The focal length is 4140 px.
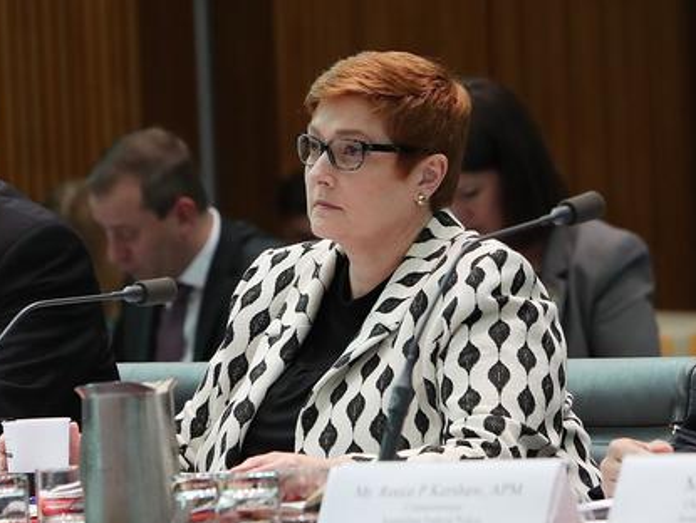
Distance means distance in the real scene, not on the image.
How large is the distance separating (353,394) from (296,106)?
917cm

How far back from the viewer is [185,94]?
15.4m

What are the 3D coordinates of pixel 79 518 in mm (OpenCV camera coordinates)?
(-357, 342, 5507)

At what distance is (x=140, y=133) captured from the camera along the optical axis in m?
12.9

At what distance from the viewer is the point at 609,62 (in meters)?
17.3

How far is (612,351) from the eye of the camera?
33.0ft

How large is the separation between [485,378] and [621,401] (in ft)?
4.61

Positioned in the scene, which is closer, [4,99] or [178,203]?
[178,203]

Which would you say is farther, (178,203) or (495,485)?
(178,203)

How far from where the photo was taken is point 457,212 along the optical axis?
32.5 ft

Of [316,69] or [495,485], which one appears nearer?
[495,485]

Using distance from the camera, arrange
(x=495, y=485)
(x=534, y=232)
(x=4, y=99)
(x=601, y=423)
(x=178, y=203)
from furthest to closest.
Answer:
(x=4, y=99) > (x=178, y=203) > (x=534, y=232) > (x=601, y=423) > (x=495, y=485)

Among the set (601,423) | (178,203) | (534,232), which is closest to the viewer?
(601,423)

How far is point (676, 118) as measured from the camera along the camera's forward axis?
1755cm

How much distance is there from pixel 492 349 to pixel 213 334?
530cm

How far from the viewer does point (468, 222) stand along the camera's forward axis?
9.91 metres

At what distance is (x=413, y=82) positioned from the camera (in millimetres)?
7056

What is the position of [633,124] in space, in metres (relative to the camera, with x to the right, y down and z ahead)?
(1.20, -0.57, 17.37)

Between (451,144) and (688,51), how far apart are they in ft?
34.1

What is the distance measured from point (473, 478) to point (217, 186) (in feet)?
36.0

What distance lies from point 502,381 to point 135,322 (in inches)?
237

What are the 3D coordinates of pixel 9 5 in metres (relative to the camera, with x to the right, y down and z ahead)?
(-1.21, -0.92, 14.83)

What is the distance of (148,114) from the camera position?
15.3 metres
